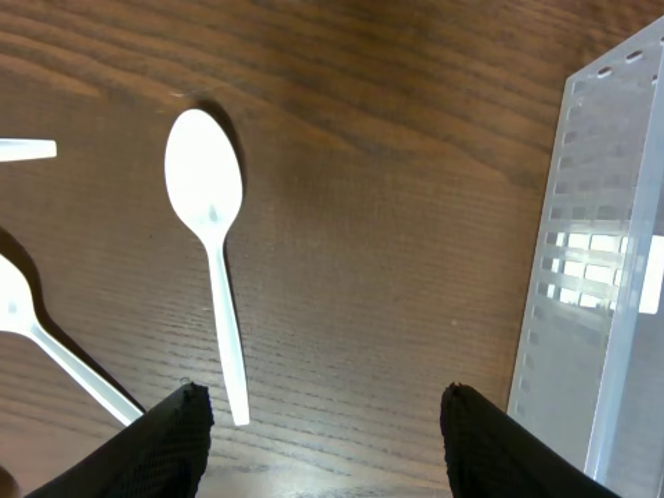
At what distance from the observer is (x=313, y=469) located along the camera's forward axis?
0.255m

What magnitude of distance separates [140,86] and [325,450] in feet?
0.726

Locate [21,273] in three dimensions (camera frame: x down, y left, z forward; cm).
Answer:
(1.3, 16.2, 22.9)

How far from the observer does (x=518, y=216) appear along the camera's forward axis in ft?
0.838

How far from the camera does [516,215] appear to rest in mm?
255

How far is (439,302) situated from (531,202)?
3.04 inches

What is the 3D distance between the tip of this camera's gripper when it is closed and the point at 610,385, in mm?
135

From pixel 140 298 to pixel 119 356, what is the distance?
1.33 inches

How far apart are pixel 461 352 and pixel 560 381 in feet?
0.192

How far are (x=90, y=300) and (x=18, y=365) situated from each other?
0.052 m

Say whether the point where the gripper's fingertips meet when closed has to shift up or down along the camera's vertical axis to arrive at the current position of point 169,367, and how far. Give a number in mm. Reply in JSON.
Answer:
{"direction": "down", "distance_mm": 30}

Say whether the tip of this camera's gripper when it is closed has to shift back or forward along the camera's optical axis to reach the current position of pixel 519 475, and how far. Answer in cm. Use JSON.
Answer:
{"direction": "back", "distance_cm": 3.4}

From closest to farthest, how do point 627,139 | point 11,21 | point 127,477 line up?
point 127,477 → point 627,139 → point 11,21

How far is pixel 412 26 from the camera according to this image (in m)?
0.240

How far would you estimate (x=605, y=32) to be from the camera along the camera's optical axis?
0.824 feet

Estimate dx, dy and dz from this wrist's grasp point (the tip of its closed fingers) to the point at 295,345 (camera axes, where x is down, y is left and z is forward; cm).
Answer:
(1.9, 1.7, 15.3)

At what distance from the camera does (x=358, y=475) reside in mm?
258

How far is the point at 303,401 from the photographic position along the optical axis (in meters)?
0.251

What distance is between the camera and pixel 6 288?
223 millimetres

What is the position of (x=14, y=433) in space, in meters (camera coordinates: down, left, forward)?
(0.100, 0.171, 0.236)

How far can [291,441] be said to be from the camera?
25.2 centimetres

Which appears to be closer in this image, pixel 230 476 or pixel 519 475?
pixel 519 475

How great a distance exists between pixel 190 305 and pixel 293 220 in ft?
0.236

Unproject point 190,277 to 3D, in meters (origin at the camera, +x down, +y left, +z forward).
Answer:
(0.015, 0.076, 0.239)

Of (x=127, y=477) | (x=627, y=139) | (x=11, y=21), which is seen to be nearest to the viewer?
(x=127, y=477)

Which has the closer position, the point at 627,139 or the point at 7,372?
the point at 627,139
